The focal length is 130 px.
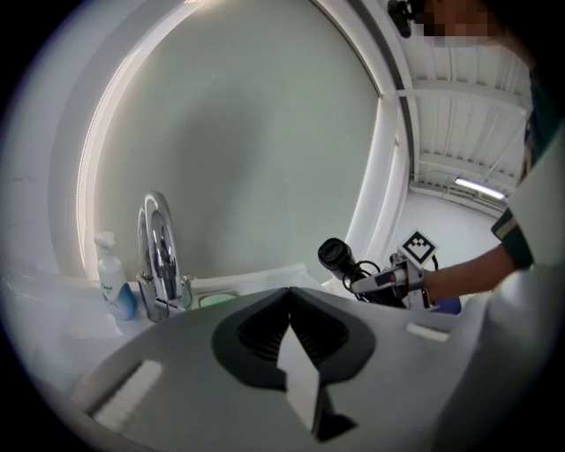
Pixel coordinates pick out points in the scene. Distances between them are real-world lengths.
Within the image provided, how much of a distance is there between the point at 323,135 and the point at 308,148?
5.91 inches

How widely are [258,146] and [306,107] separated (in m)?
0.338

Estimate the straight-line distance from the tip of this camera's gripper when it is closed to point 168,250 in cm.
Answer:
10.9

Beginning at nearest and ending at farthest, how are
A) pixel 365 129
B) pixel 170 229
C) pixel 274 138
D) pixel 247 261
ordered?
pixel 170 229, pixel 274 138, pixel 247 261, pixel 365 129

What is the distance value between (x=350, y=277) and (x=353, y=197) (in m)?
0.946

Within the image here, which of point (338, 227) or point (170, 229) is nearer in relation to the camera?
point (170, 229)

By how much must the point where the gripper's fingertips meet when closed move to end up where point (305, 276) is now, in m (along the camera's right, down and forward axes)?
(0.085, 0.162, 0.419)

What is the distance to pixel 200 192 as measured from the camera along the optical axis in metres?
0.359

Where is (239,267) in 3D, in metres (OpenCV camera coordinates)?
(-0.182, 0.175, 0.525)

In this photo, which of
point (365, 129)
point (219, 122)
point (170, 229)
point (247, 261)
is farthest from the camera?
point (365, 129)

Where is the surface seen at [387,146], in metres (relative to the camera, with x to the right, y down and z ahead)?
(0.962, -0.722, 0.936)

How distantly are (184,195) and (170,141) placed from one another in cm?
15.8

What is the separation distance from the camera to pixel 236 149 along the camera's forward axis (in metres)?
0.386

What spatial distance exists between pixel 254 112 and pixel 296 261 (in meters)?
0.740

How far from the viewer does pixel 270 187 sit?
0.512 meters

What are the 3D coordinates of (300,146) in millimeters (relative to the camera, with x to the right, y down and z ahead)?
(76, -352, 540)

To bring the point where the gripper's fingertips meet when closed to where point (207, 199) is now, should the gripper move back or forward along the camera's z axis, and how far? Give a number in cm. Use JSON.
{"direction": "forward", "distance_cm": 26.9}

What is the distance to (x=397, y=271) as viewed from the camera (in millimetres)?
198

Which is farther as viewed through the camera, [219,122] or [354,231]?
[354,231]

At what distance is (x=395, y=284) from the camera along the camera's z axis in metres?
0.195

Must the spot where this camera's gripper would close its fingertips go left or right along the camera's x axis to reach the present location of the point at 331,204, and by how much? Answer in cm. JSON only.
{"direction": "right", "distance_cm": 30.1}

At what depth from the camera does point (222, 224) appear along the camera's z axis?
43.4 centimetres

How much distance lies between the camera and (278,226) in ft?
1.960

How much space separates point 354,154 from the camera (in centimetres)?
85.8

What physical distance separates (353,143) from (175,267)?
1134mm

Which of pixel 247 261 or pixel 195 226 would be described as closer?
pixel 195 226

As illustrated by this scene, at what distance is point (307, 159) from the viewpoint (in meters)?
0.589
